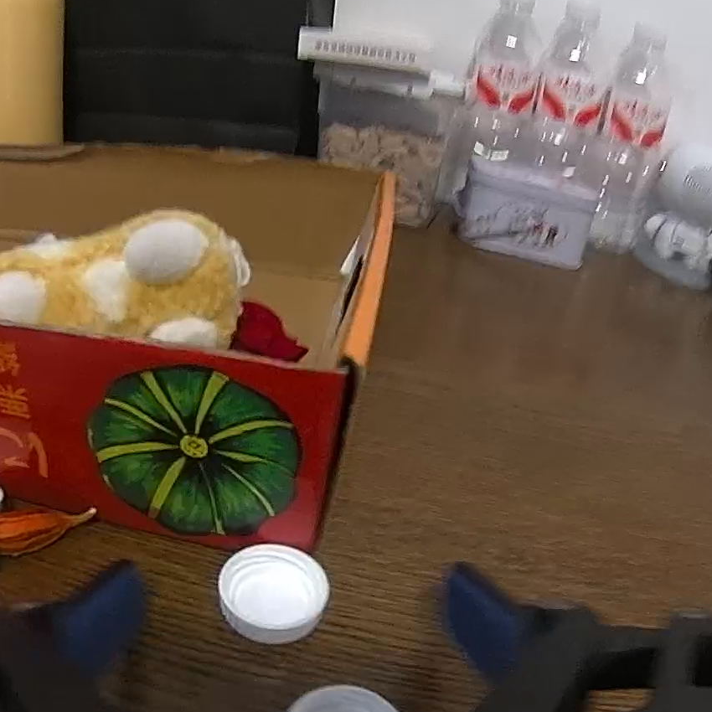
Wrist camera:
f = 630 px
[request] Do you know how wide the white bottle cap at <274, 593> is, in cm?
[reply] Approximately 3.1cm
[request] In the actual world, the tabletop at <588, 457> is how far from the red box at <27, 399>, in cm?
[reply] Approximately 22.2cm
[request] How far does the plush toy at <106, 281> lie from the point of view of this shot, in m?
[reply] Approximately 0.179m
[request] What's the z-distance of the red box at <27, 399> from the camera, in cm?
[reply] Approximately 16.4cm
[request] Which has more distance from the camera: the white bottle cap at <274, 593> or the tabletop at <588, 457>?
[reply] The tabletop
